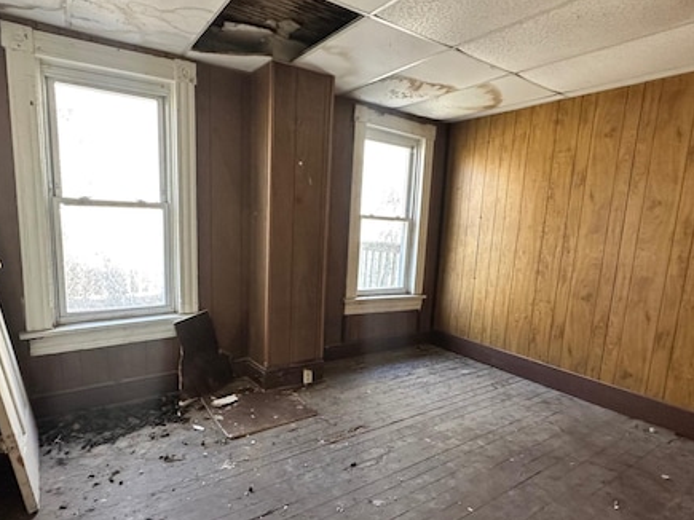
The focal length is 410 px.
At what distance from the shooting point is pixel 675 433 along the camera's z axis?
8.53 feet

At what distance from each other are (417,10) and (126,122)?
1.91 metres

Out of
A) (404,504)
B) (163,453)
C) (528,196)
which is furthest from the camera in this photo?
(528,196)

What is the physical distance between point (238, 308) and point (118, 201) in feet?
3.65

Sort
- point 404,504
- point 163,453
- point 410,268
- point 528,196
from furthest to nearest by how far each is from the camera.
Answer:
point 410,268, point 528,196, point 163,453, point 404,504

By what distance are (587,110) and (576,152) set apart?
297 millimetres

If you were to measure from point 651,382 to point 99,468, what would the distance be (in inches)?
135

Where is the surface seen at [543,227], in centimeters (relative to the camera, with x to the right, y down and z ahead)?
(163, -26, 342)

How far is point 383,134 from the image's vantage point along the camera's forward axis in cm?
391

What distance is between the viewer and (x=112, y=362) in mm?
2686

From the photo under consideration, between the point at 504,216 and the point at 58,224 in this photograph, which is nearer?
the point at 58,224

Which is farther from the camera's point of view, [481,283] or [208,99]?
[481,283]

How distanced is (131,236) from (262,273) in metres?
0.90

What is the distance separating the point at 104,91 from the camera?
8.68 feet

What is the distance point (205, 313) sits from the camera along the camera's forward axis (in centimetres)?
305

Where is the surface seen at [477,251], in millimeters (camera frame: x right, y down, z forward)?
(1268, -68, 3972)

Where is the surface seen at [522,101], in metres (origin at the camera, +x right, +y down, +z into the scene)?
(1.42, -1.27, 3.40)

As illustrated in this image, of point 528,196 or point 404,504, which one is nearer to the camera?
point 404,504

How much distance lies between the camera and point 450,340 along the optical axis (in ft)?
13.8

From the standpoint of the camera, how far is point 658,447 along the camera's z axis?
7.97 feet

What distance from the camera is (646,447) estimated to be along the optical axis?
2.42 m

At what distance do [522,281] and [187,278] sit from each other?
2.75 meters

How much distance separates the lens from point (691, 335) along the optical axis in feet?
8.49
